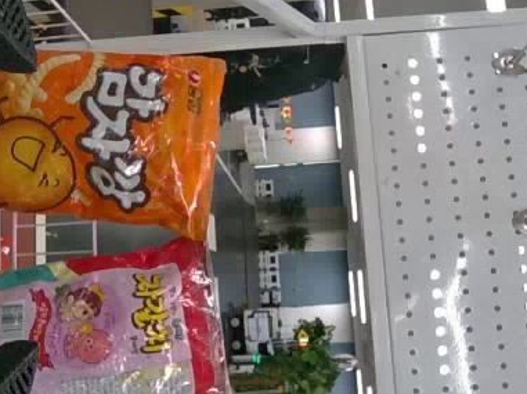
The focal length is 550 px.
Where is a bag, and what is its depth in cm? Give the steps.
Pixel: (98, 134)
Endpoints: (76, 214), (86, 53)
Size in pixels = √((86 − 76)² + (214 − 53)²) = 161 px
True size ≈ 13.7 cm
Distance from the camera = focal length × true size ÷ size in pixels = 550 × 13.7 ÷ 161 = 46.8 cm
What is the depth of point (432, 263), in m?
0.464
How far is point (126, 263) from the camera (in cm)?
45.5
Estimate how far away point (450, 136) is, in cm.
47.5
